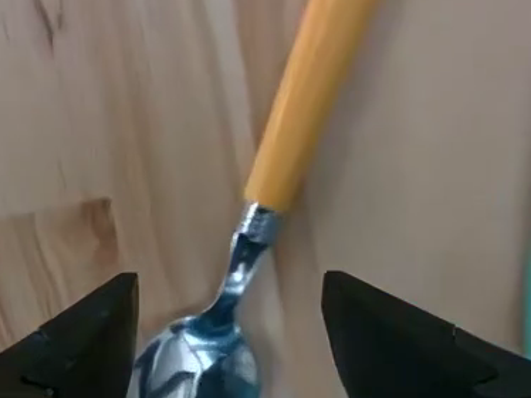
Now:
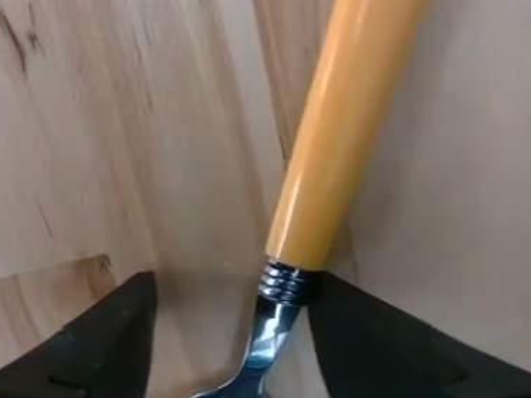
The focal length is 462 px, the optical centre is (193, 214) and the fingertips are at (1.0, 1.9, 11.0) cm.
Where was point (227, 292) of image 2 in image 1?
[206, 230]
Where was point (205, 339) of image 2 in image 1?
[186, 270]
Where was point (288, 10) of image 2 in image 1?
[260, 15]
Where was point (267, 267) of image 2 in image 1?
[244, 211]
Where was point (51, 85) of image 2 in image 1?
[72, 57]
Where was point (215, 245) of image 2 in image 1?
[197, 190]
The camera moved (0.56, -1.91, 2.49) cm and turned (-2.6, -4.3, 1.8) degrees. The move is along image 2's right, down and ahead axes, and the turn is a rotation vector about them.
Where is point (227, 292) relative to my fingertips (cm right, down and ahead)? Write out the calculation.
Same point in image 1: (206, 230)
Lens distortion: small
Corrected for the turn = (206, 230) rotated by (2.6, 4.3, -1.8) degrees = (241, 208)
Parallax in y = 208 - 292 = -84 px
Pixels from centre = 208 - 214 = -6 px
Depth = (focal length * move down - pixels from centre * move ahead) / parallax = (462 * (-1.91) - (-6) * 2.49) / (-84) = (-882.42 - (-14.94)) / (-84) = -867.48 / (-84) = 10.3 cm
Right of the camera = (x - centre x) * depth / focal length = (227 - 193) * 10.3 / 462 = 0.8 cm
Down from the camera = (y - centre y) * depth / focal length = (292 - 214) * 10.3 / 462 = 1.7 cm
From the fingertips = (right, down, depth) - fingertips = (0.8, 1.7, 10.3) - (1.0, 1.9, 11.0) = (-0.2, -0.2, -0.7) cm
Between the fingers? yes
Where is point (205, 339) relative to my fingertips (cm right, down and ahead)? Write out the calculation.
Same point in image 1: (186, 270)
Lens distortion: small
Corrected for the turn = (186, 270) rotated by (2.6, 4.3, -1.8) degrees = (222, 249)
Parallax in y = 249 - 339 = -90 px
Pixels from centre = 249 - 214 = 35 px
Depth = (focal length * move down - pixels from centre * move ahead) / parallax = (462 * (-1.91) - 35 * 2.49) / (-90) = (-882.42 - 87.15) / (-90) = -969.57 / (-90) = 10.8 cm
Right of the camera = (x - centre x) * depth / focal length = (205 - 193) * 10.8 / 462 = 0.3 cm
Down from the camera = (y - centre y) * depth / focal length = (339 - 214) * 10.8 / 462 = 2.9 cm
From the fingertips = (right, down, depth) - fingertips = (0.3, 2.9, 10.8) - (1.0, 1.9, 11.0) = (-0.7, 1.0, -0.2) cm
Between the fingers? yes
